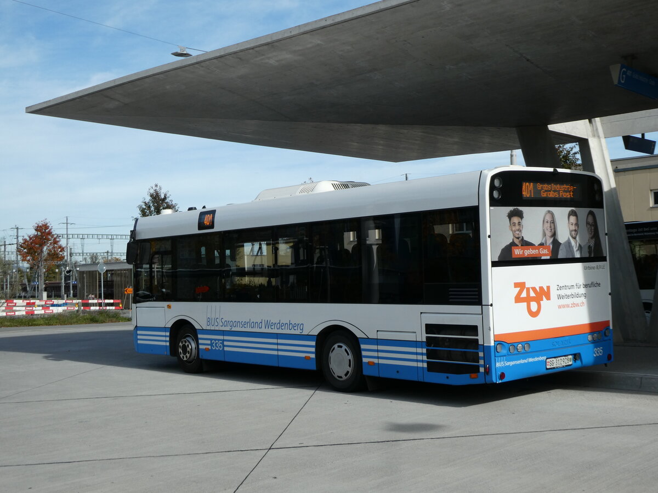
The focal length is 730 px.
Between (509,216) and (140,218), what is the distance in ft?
27.3

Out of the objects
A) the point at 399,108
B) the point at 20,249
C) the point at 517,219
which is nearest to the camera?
the point at 517,219

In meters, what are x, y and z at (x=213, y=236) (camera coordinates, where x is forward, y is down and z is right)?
(12.88, -0.17, -2.04)

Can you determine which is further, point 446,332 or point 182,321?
point 182,321

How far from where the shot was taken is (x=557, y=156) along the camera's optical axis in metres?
15.6

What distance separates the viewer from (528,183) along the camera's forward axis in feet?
30.1

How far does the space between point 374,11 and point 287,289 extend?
4310 mm

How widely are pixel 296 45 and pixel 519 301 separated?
5308mm

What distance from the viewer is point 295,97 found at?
552 inches

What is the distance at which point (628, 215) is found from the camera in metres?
37.0

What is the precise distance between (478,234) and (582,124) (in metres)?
8.96

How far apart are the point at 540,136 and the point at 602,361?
713cm

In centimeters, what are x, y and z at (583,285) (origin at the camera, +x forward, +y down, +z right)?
(968, 51, 337)

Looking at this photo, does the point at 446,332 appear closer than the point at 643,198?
Yes

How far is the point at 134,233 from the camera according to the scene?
14766mm

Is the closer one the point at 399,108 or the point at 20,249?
the point at 399,108

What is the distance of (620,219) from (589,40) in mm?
5850

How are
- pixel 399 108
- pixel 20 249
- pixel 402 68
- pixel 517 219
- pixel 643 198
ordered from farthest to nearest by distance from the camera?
pixel 20 249
pixel 643 198
pixel 399 108
pixel 402 68
pixel 517 219

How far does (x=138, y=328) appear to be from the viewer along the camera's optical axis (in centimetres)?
1453

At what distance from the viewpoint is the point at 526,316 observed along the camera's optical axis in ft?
29.2

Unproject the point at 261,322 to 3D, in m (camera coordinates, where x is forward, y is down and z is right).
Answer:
(11.81, 1.24, -1.10)

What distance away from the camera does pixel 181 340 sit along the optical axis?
13609 mm

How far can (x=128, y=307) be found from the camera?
165ft
